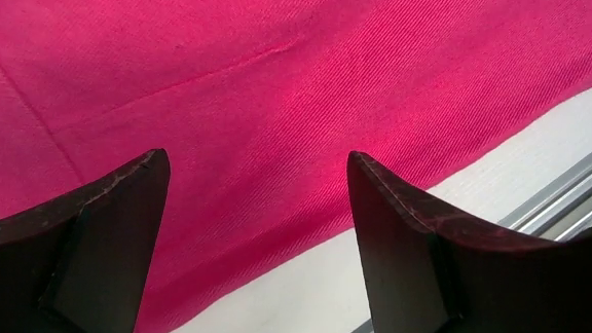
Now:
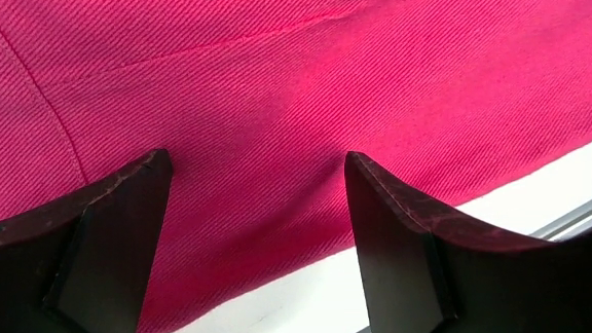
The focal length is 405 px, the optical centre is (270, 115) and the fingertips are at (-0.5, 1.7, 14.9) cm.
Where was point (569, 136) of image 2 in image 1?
[503, 125]
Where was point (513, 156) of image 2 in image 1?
[457, 148]
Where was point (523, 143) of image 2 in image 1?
[465, 136]
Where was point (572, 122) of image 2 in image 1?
[505, 114]
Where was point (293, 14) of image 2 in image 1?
[245, 52]
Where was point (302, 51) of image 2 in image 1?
[259, 80]
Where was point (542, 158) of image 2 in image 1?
[482, 148]
